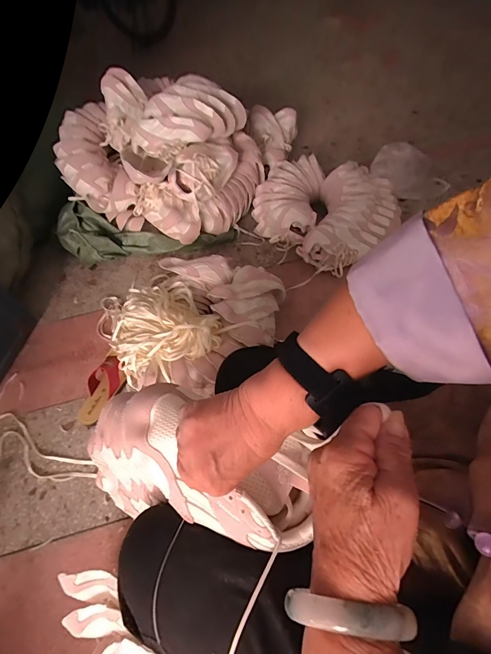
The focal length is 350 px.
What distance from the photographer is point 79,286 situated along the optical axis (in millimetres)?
1214

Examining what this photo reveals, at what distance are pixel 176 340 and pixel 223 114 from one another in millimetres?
766

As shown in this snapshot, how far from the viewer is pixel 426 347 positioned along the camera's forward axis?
231 mm

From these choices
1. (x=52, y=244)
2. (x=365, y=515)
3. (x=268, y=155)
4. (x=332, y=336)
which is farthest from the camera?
(x=268, y=155)

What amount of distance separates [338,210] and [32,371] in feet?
3.46

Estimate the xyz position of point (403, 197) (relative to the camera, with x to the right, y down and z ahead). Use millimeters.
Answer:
(619, -508, 1359)

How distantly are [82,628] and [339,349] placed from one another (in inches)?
26.50

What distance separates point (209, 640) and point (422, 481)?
0.23 metres

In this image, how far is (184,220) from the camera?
117.0cm

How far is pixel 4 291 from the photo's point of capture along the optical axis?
0.99 m

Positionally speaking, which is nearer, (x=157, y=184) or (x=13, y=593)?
(x=13, y=593)

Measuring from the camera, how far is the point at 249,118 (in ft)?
5.04

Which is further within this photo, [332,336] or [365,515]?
[332,336]

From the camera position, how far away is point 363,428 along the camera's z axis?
212 mm

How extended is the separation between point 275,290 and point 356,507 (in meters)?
0.81

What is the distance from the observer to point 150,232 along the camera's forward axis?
1.25m

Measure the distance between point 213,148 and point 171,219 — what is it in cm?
28.4

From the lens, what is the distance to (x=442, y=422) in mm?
330

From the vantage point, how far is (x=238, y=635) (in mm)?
296

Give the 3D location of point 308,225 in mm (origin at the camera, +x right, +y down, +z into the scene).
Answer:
(205, -331, 1127)

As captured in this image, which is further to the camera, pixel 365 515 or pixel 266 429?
pixel 266 429

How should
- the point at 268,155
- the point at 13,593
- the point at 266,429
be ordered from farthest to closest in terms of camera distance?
the point at 268,155 > the point at 13,593 > the point at 266,429

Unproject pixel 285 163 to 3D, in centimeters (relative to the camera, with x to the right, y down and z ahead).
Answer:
(15.5, -63.3, 134.6)
